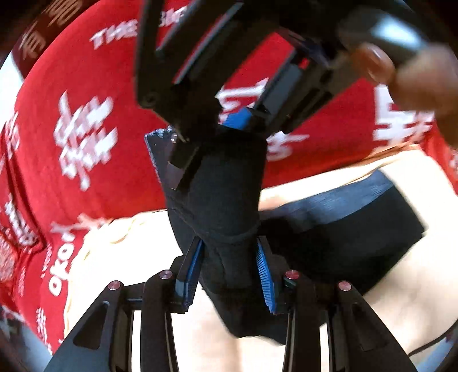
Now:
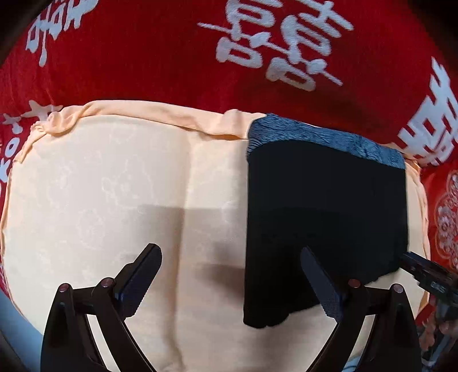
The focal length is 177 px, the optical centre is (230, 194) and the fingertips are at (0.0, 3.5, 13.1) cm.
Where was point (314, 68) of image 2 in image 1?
[279, 140]
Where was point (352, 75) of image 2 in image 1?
[310, 126]
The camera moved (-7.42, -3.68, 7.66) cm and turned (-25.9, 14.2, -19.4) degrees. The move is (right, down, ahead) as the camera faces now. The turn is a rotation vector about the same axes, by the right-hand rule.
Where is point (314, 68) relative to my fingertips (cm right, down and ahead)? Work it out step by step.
Match in image 1: (279, 140)
Lens distortion: too large to triangulate
Depth ~ 15.0 cm
Right of the camera ~ 9.8 cm
Down from the camera ~ -14.6 cm
Offset = (right, down, depth) - fingertips = (9.8, -14.6, 15.0) - (0.0, 3.5, 13.1) = (9.8, -18.1, 1.9) cm
Between the fingers? no
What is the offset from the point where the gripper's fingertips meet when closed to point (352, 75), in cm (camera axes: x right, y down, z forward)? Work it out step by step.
Match in image 1: (310, 126)
Lens distortion: too large to triangulate
Depth ~ 14.1 cm
Right of the camera ~ 15.1 cm
Down from the camera ~ -14.6 cm
Offset = (right, down, depth) - fingertips = (15.1, -14.6, 14.1) - (0.0, 3.5, 13.1) = (15.1, -18.1, 1.0) cm
Between the fingers? no
